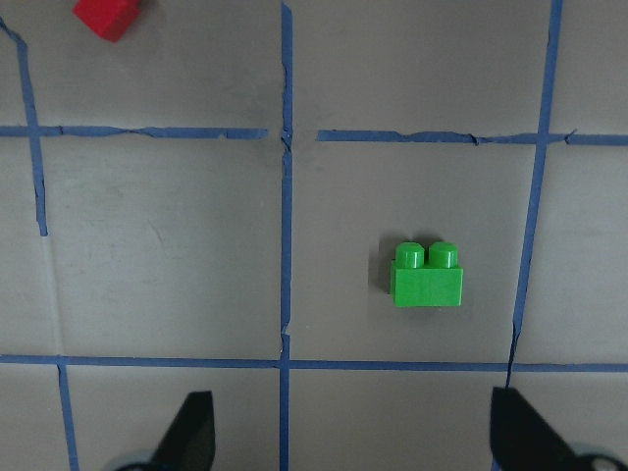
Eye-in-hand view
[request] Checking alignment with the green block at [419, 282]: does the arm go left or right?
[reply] right
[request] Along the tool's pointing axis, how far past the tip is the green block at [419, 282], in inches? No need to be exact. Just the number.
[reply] 11
